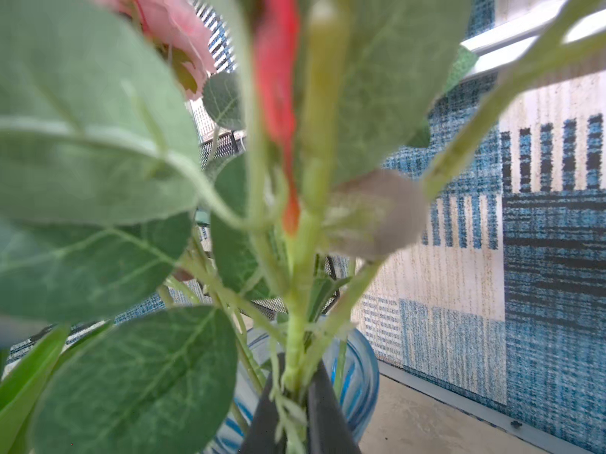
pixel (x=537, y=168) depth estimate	10 inches
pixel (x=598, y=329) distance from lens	10 inches
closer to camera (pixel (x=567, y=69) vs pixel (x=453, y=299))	pixel (x=567, y=69)
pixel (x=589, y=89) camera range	9 inches
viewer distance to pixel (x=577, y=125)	9 inches
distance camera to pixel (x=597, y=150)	9 inches
